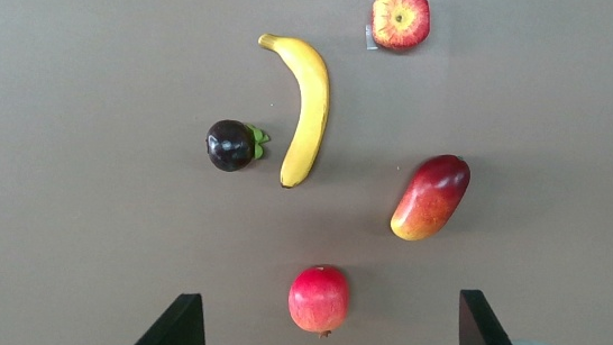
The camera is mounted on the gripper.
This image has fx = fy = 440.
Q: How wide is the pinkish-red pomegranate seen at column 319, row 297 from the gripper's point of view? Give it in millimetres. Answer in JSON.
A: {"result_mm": 77}
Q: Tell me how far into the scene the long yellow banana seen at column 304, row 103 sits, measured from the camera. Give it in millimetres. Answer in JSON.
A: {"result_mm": 522}
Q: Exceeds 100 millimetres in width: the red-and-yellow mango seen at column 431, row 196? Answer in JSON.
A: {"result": false}
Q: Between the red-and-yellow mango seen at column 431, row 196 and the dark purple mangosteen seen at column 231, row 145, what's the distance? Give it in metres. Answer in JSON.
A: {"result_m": 0.242}
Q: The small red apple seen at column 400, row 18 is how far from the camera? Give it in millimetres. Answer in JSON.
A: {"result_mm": 477}
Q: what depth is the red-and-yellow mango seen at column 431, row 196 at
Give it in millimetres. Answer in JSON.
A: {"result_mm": 508}
